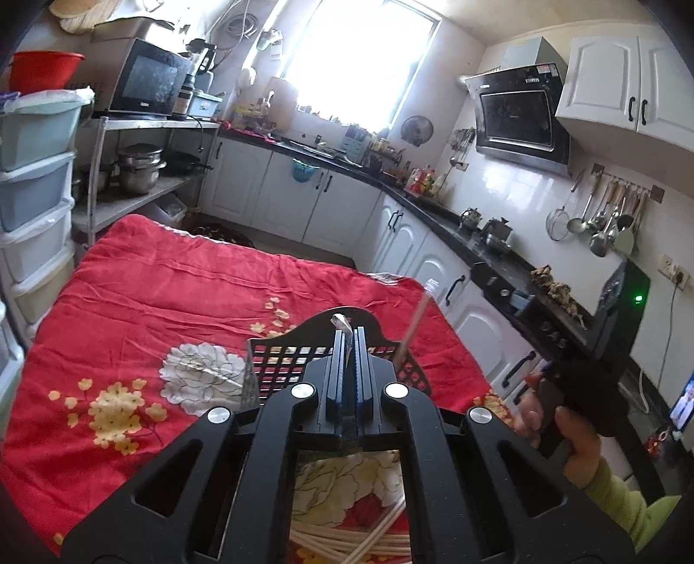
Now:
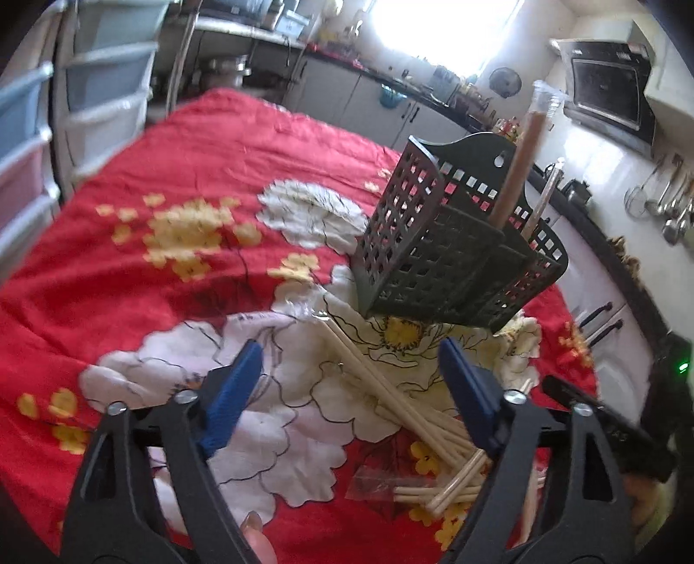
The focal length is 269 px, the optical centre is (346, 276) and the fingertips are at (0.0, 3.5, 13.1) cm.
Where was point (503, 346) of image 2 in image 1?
[383, 460]
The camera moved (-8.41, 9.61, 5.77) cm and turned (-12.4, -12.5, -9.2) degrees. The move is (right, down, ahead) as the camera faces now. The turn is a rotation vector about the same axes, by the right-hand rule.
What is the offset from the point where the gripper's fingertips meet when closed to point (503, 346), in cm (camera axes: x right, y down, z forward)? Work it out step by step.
In image 1: (383, 460)
Lens distortion: too large to triangulate
Depth by eye ≈ 23.4 cm
Right of the camera ≈ 16.1 cm
Down from the camera ≈ 7.1 cm
Offset = (right, down, depth) − fingertips = (16.1, 7.1, 23.4) − (0.0, 3.5, 13.1) = (16.1, 3.6, 10.3) cm
Would closing now pinch that exact spot? no
